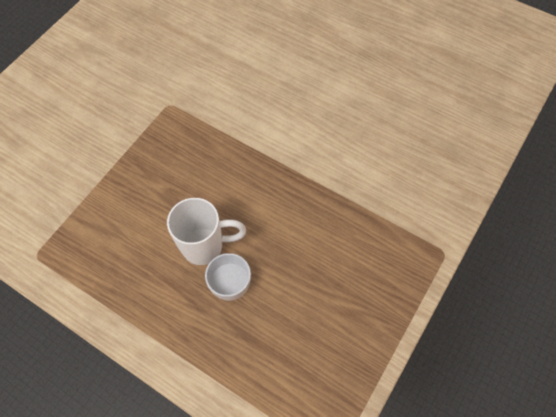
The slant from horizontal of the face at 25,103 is 0°.
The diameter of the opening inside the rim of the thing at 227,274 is 6.6 cm.
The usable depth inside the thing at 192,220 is 9.7 cm.
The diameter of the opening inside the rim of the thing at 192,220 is 7.2 cm.
